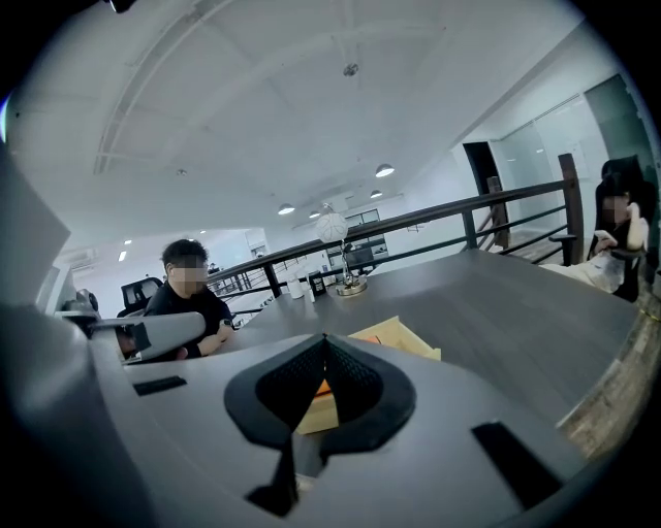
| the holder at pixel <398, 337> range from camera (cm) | 27.7 |
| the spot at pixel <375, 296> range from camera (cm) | 56.8 |
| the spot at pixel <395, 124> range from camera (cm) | 280.0 |
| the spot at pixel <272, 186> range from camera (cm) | 422.9 |
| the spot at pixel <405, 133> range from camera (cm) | 293.8 |
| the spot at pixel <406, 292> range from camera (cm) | 51.8 |
